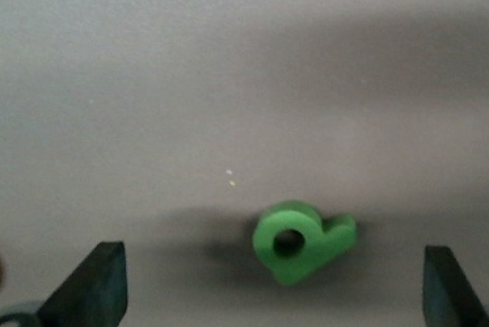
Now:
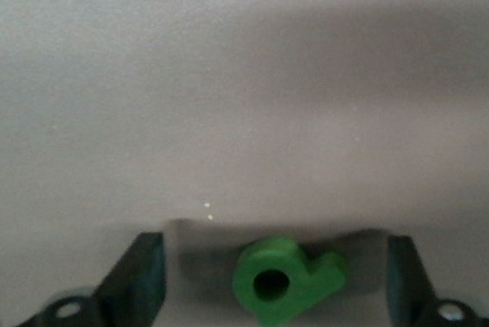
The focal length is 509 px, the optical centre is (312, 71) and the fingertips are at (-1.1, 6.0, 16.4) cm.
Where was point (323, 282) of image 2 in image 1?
[337, 240]
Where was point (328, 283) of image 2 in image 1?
[341, 241]
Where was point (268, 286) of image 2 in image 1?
[285, 245]
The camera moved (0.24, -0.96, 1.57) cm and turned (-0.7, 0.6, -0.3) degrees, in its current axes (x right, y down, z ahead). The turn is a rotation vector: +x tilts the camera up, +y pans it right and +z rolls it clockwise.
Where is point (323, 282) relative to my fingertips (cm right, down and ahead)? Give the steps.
In image 1: (337, 240)
Lens distortion: small
Without the rotation = (337, 240) rotated by (0.7, -0.6, 0.3) degrees = (331, 233)
Parallax in y = 233 - 282 = -49 px
Pixels from centre = 233 - 71 = 162 px
Depth = (focal length * move down - pixels from centre * move ahead) / parallax = (509 * (-0.96) - 162 * 1.57) / (-49) = (-488.64 - 254.34) / (-49) = -742.98 / (-49) = 15.2 cm
Right of the camera = (x - centre x) * depth / focal length = (323 - 312) * 15.2 / 509 = 0.3 cm
Down from the camera = (y - centre y) * depth / focal length = (282 - 71) * 15.2 / 509 = 6.3 cm
Offset = (right, down, depth) - fingertips = (0.3, 6.3, 15.2) - (-1.1, 6.0, 16.4) = (1.4, 0.3, -1.2) cm
If I closed now, would that point be between the fingertips? yes
